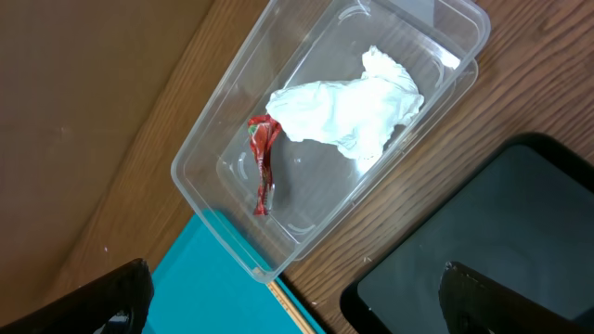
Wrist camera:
I want to know the distance between the gripper fingertips and the white tissue located at (345, 114). Answer in millimetres.
Answer: roughly 264 mm
would 200 mm of forward travel leave the gripper short of the red wrapper located at (264, 128)
Answer: yes
Relative to the gripper, how far over to the left or right is the red wrapper located at (264, 128), in millimetres?
Answer: 41 mm left
